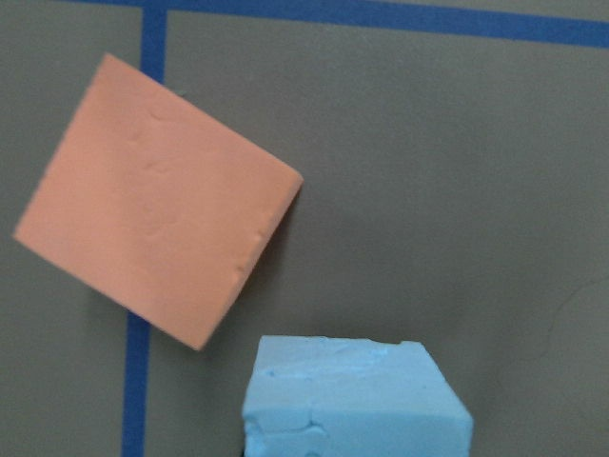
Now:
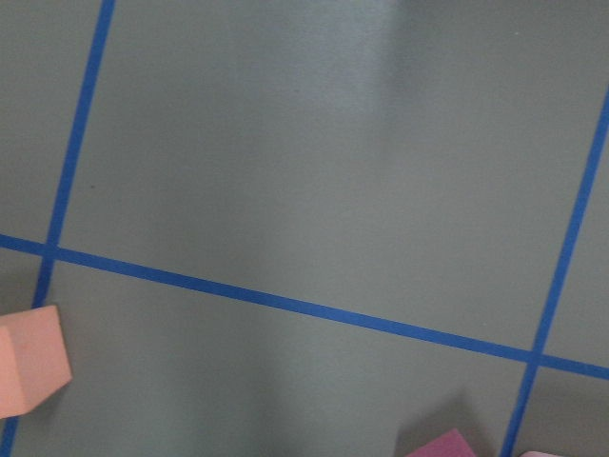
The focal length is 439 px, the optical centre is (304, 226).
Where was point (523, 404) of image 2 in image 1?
out of view
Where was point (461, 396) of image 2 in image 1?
out of view
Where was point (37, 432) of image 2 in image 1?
[178, 358]
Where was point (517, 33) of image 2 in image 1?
out of view
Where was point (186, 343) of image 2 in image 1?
[442, 145]
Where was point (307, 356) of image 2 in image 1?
out of view
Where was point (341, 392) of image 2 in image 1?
out of view
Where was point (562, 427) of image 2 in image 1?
out of view
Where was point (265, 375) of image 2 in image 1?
[603, 191]
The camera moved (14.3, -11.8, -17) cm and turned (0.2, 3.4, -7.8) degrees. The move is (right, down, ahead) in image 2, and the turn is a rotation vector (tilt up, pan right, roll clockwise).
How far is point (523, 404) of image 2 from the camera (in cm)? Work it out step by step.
Match in image 1: out of view, so can't triangulate
Estimated depth ≈ 36.4 cm
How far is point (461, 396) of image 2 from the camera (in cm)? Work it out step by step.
Match in image 1: out of view, so can't triangulate
Estimated depth ≈ 36.1 cm
